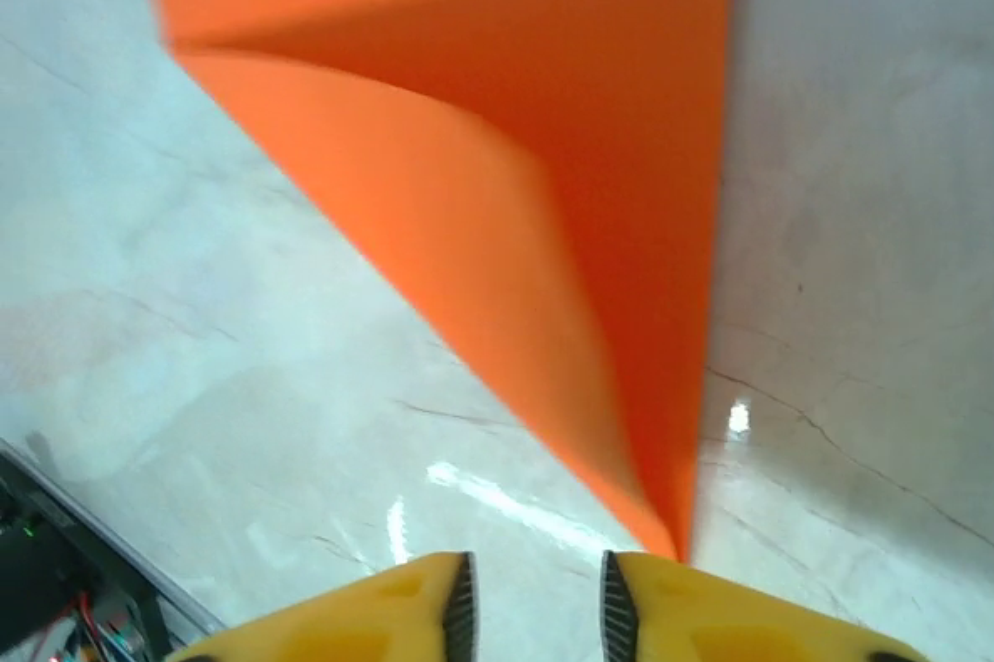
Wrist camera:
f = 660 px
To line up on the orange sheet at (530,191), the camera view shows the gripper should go up.
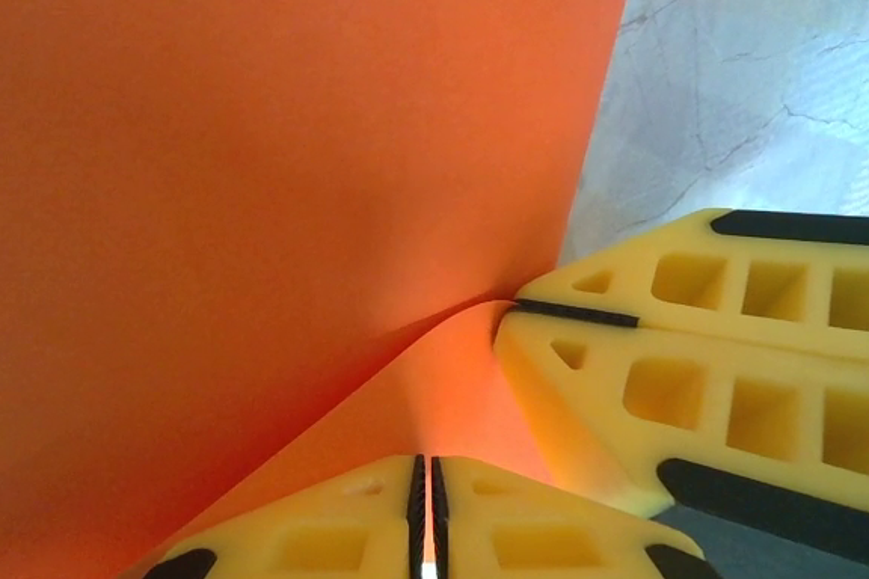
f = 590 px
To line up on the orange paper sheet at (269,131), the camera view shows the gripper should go up.
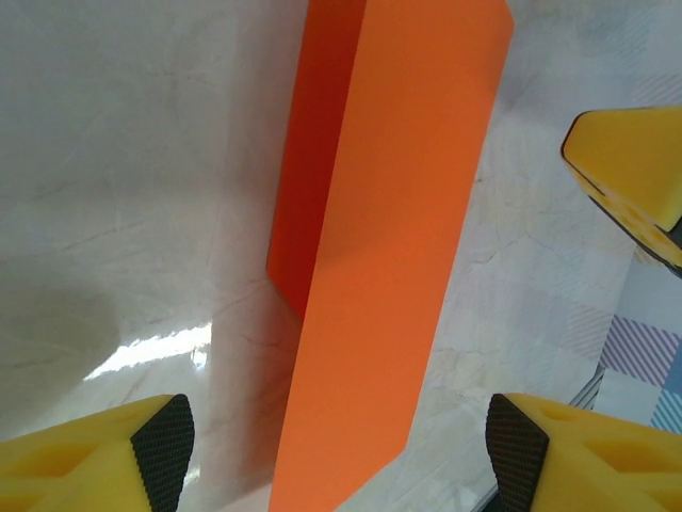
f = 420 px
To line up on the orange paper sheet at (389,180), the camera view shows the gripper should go up.
